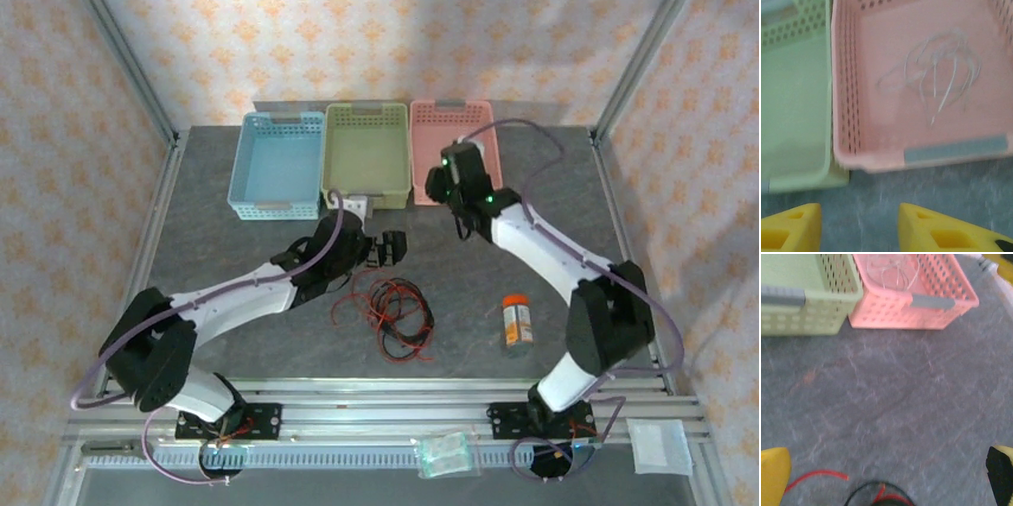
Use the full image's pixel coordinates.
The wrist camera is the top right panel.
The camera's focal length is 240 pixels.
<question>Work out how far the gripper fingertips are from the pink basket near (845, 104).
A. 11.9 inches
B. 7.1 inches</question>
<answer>B. 7.1 inches</answer>
